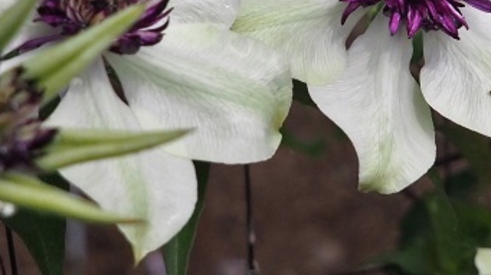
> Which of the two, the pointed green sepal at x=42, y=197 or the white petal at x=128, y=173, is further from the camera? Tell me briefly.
The white petal is further.
